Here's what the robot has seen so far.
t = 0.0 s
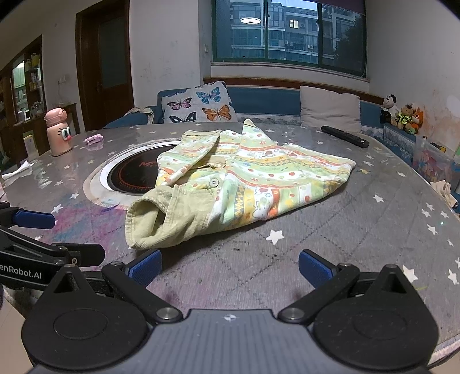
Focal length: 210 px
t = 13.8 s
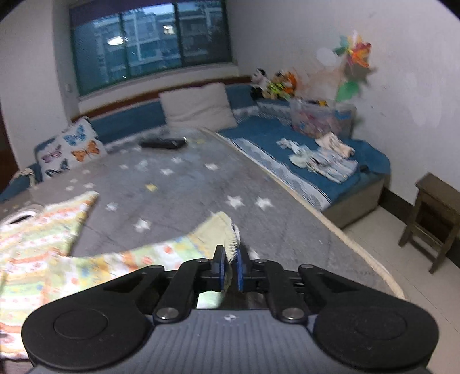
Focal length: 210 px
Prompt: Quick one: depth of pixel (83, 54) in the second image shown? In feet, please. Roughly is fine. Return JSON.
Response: {"answer_ft": 6}

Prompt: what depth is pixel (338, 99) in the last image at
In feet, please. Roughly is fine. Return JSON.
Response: {"answer_ft": 3}

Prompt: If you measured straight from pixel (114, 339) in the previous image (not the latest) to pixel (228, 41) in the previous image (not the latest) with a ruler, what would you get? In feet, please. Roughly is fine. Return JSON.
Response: {"answer_ft": 10}

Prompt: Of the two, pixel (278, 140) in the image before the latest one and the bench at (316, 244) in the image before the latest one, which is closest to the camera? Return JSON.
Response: {"answer": "bench at (316, 244) in the image before the latest one"}

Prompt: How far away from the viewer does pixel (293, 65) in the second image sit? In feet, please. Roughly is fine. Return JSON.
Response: {"answer_ft": 5}

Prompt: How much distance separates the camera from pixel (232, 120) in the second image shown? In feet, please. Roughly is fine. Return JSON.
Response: {"answer_ft": 6}

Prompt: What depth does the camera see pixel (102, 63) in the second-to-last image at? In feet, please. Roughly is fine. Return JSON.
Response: {"answer_ft": 7}

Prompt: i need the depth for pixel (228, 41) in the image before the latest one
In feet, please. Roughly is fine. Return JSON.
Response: {"answer_ft": 7}

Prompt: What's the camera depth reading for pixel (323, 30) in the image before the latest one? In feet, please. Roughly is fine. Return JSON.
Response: {"answer_ft": 6}

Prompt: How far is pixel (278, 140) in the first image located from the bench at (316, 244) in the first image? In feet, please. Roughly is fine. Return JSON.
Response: {"answer_ft": 1}

